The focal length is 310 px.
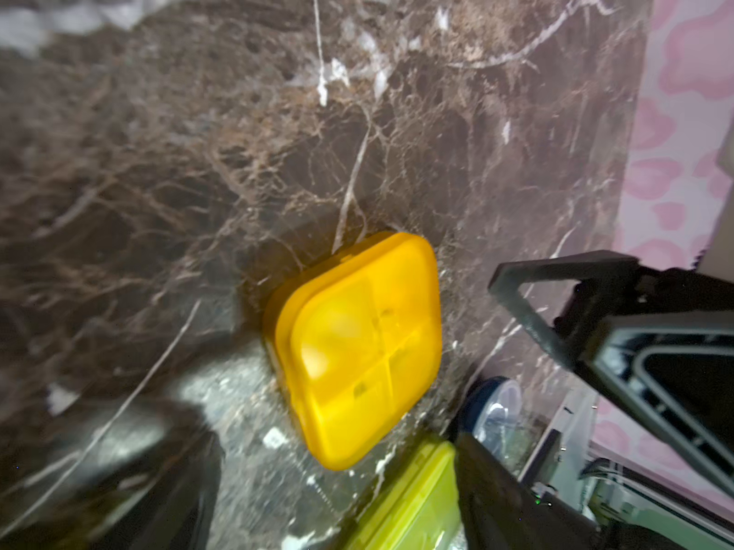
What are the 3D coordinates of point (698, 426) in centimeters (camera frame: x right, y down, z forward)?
(10.8, 4.7, 11.3)

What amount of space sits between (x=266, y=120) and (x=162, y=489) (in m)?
0.091

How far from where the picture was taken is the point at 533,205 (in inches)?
9.24

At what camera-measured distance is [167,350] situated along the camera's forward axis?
0.081 metres

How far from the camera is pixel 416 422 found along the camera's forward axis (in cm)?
18.5

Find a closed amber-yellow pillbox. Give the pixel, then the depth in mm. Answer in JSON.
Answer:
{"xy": [358, 348], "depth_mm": 106}

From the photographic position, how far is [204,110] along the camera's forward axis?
0.248 feet

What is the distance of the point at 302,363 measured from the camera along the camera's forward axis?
0.092m

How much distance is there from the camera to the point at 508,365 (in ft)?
0.885

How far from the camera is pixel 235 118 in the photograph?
0.081 metres

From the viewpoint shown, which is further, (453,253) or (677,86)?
(677,86)

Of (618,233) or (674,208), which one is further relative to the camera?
(618,233)

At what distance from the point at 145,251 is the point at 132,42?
0.044m

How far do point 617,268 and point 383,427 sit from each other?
14.5cm

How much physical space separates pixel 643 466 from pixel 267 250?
0.822 m

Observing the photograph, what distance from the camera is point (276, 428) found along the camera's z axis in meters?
0.114

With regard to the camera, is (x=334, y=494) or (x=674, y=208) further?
(x=674, y=208)

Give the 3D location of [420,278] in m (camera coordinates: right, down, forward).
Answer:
(0.020, 0.001, 0.123)
